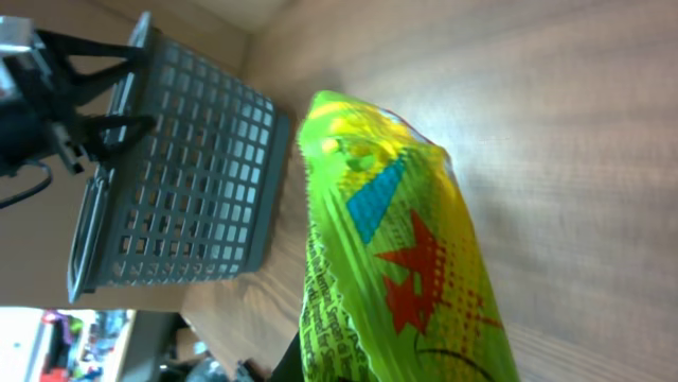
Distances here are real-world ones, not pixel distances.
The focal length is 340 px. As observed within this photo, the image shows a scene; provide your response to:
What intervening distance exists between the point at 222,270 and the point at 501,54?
51.1cm

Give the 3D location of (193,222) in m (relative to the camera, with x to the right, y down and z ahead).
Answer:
(-0.225, 0.051, 0.541)

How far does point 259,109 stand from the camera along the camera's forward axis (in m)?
0.621

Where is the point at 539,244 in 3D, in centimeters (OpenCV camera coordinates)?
(17.3, 4.6, 29.0)

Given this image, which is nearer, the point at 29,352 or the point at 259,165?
the point at 259,165

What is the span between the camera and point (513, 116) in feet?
1.090

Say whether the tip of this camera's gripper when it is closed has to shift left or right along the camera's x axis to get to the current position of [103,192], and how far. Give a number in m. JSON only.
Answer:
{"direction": "left", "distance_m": 0.304}

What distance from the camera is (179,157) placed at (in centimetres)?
51.8

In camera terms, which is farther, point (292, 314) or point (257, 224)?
point (257, 224)

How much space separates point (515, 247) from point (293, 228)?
35.8 centimetres

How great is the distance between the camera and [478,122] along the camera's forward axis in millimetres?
360

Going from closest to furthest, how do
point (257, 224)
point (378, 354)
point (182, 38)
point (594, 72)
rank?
point (378, 354) < point (594, 72) < point (257, 224) < point (182, 38)

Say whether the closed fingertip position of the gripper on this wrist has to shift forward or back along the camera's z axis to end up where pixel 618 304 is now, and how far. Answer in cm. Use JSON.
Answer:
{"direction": "forward", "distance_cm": 14.9}

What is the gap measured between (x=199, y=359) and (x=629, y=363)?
188.8 cm

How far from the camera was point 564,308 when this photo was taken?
267 millimetres

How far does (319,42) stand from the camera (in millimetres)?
653

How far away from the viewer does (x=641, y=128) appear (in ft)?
0.835

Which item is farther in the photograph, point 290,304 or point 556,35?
point 290,304

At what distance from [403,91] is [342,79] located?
0.483 feet

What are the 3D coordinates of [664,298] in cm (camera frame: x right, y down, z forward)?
(21.9, 7.2, 22.7)

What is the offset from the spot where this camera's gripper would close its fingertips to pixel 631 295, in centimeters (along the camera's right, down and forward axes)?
(20.8, 3.9, 14.4)

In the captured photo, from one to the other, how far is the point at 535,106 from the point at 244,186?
0.450 meters

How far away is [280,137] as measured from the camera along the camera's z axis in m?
0.652

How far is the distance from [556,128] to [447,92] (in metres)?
0.132

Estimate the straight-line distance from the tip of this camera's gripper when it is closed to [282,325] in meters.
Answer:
0.495

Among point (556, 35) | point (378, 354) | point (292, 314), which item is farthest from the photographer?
point (292, 314)

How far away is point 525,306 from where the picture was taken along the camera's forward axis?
0.946 feet
